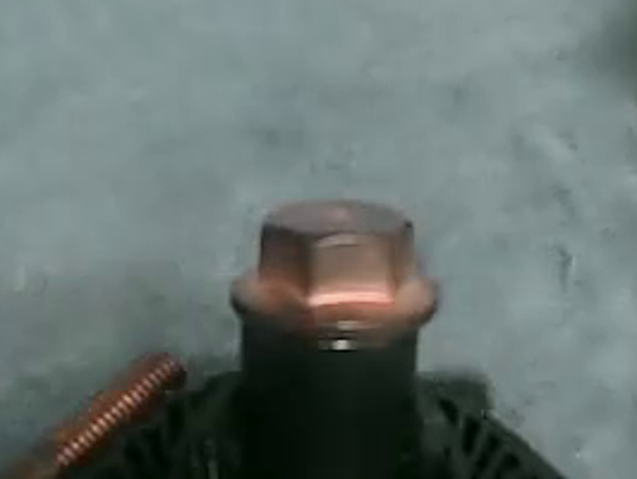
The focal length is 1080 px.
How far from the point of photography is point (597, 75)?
23.7 centimetres

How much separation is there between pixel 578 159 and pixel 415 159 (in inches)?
1.36

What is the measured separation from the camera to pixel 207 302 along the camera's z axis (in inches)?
8.49

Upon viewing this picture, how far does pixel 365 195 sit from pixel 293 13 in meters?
0.071

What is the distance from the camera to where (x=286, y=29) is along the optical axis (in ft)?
0.890

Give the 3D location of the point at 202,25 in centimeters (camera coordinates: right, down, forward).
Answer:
(-3.0, -5.5, 28.0)

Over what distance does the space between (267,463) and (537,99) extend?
14.7 centimetres

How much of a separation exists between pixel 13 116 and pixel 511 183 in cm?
12.6

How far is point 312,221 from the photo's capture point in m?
0.105

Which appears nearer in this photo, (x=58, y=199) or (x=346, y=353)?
(x=346, y=353)

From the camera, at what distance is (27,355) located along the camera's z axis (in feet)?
0.710

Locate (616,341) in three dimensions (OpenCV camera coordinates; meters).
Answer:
(0.053, 0.018, 0.191)

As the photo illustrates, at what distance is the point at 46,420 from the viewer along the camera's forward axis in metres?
0.205

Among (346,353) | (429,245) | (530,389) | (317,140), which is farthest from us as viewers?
(317,140)

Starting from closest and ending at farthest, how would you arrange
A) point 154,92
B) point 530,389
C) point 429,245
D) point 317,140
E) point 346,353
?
point 346,353 < point 530,389 < point 429,245 < point 317,140 < point 154,92

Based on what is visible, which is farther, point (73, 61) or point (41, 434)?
point (73, 61)

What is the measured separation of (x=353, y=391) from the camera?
105 millimetres

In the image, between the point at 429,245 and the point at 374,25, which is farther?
the point at 374,25

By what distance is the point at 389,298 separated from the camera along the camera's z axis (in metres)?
0.102

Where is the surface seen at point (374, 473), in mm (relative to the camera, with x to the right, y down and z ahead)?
(6, 24, 110)

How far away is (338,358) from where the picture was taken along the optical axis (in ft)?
0.340

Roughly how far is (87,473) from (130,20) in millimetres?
201

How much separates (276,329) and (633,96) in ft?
0.494
